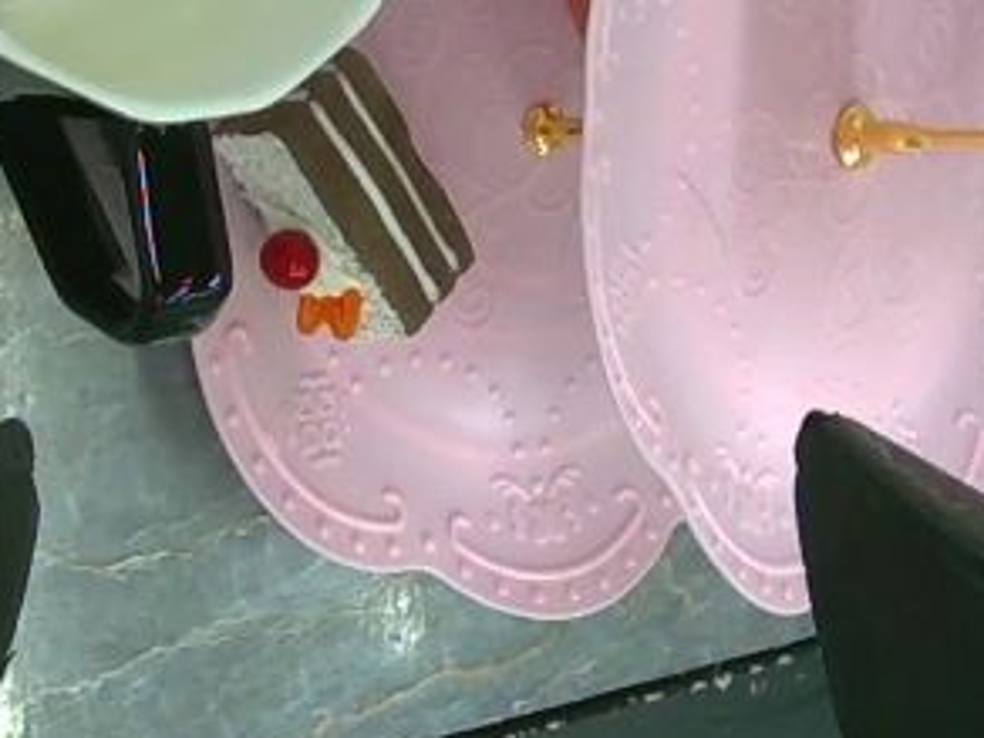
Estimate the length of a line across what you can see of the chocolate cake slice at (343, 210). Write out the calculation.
Real size ≈ 4.6 cm
Endpoints: (260, 257), (425, 165)
Size in pixels = √((425 - 260)² + (257 - 165)²) = 189 px
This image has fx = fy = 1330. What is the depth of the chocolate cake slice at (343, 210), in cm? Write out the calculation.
Depth = focal length × real size / size in pixels = 1330 × 4.6 / 189 = 32.4 cm
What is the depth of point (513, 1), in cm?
35.9
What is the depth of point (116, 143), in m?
0.20
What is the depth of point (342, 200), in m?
0.31
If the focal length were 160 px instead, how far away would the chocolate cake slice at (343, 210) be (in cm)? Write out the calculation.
Depth = focal length × real size / size in pixels = 160 × 4.6 / 189 = 3.9 cm
